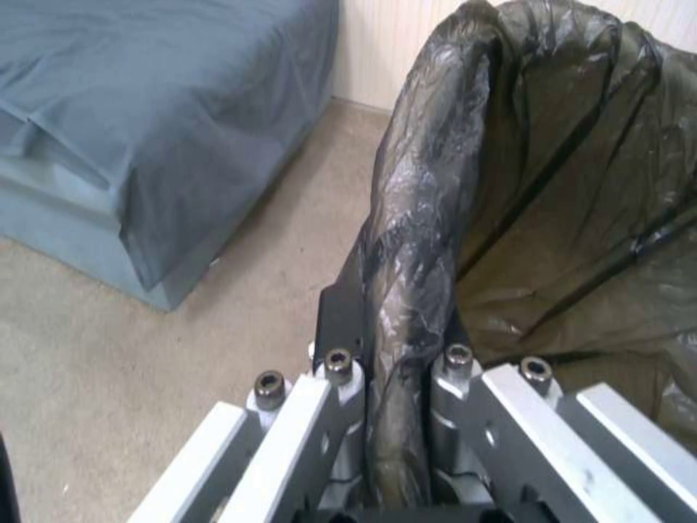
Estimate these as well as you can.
<question>I want to know how far point column 580, row 42 is from point column 134, row 258. [cm]</question>
<answer>50.8 centimeters</answer>
<question>Need to know if point column 176, row 414 is further from the camera than point column 372, row 111.</question>
<answer>No</answer>
<question>depth check: point column 580, row 42 vs point column 69, row 422, which is farther</question>
<answer>Point column 69, row 422</answer>
<question>Which object, point column 134, row 258 or point column 477, row 102, has more distance to the camera?</question>
<answer>Point column 134, row 258</answer>
<question>Roughly how far is point column 372, row 111 from point column 91, row 116 in the actual scene? [cm]</question>
<answer>83.5 centimeters</answer>
<question>Tell me how far into the scene point column 91, row 116 sits, measured from the camera. [cm]</question>
<answer>43.5 centimeters</answer>
